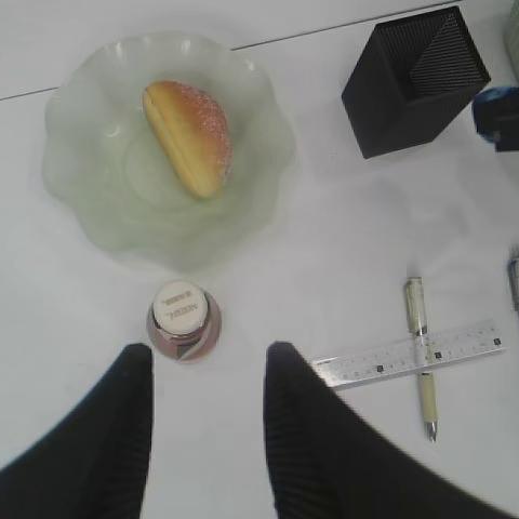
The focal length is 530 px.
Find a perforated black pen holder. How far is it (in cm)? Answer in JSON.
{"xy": [421, 69], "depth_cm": 50.6}
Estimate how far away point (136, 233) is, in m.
0.476
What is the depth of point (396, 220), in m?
0.500
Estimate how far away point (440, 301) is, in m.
0.480
